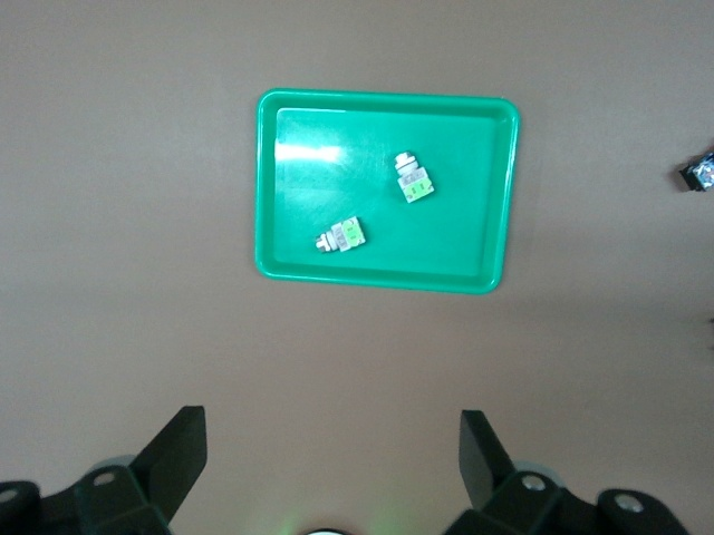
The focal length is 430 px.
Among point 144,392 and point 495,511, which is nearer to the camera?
point 495,511

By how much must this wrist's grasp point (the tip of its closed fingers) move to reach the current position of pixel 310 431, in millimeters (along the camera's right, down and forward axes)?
(-68, 188, 512)

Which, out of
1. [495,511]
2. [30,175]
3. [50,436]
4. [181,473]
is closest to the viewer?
[495,511]

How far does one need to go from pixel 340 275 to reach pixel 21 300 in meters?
0.51

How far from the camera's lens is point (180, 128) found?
59.8 cm

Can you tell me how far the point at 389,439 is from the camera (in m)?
0.67

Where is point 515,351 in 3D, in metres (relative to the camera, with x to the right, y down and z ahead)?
(0.225, 0.115, 0.625)

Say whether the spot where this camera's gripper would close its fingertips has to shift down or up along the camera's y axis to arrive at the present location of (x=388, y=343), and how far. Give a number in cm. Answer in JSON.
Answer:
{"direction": "down", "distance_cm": 4.3}

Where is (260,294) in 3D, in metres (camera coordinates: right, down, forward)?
(-0.148, 0.033, 0.638)

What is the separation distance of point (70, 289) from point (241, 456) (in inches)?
14.69

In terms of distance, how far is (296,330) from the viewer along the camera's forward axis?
0.64 metres

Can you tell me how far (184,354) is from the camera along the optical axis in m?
0.67

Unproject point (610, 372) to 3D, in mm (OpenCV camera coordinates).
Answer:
(361, 146, 620)

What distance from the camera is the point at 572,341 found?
615 mm

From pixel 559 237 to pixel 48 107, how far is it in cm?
73.7

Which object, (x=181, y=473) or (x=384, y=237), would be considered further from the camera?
(x=384, y=237)

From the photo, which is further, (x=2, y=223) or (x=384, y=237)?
(x=2, y=223)

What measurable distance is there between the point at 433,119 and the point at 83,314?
599 mm

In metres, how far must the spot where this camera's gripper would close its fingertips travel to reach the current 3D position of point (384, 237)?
0.46

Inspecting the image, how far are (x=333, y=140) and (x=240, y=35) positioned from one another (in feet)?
0.60

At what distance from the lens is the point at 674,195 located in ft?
1.85

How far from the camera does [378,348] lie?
64.0 cm

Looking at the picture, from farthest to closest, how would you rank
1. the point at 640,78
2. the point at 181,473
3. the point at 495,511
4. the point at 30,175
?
the point at 30,175 → the point at 640,78 → the point at 181,473 → the point at 495,511

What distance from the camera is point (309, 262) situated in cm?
62.2

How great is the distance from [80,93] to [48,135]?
8.0 cm

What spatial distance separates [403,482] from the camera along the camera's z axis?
26.81 inches

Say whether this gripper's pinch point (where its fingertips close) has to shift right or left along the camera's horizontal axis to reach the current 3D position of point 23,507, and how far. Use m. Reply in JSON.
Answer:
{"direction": "left", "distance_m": 0.064}
